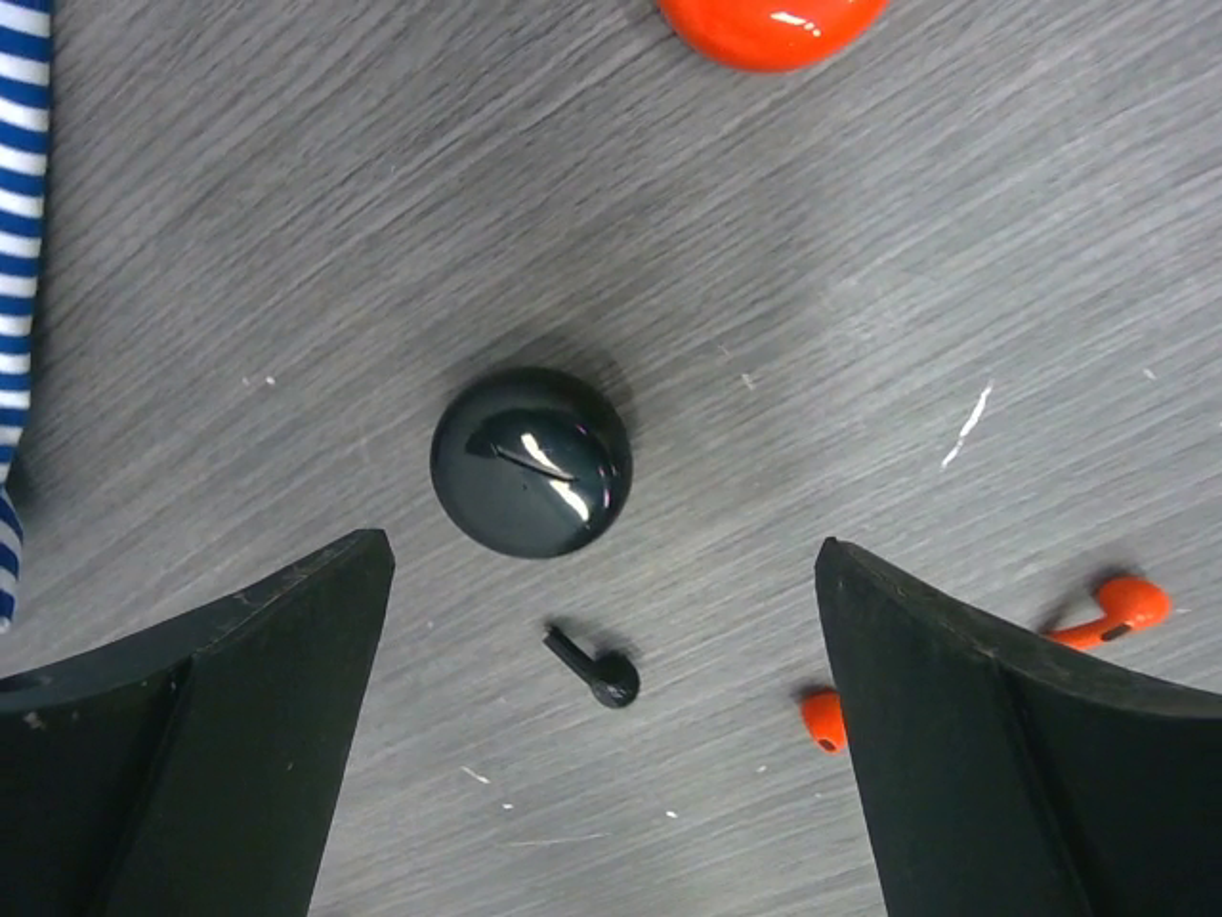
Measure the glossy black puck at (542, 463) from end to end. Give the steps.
True size ~ 4.7 cm
Edges: (432, 463), (631, 463)
Apparent size = 631 - 432 = 199 px
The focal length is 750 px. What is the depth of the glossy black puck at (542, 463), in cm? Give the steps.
Distance = focal length * true size / apparent size = 750 * 4.7 / 199 = 17.7 cm
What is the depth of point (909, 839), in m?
0.102
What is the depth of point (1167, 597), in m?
0.202
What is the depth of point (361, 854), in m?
0.272
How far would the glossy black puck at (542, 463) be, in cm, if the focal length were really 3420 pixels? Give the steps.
Distance = focal length * true size / apparent size = 3420 * 4.7 / 199 = 80.8 cm
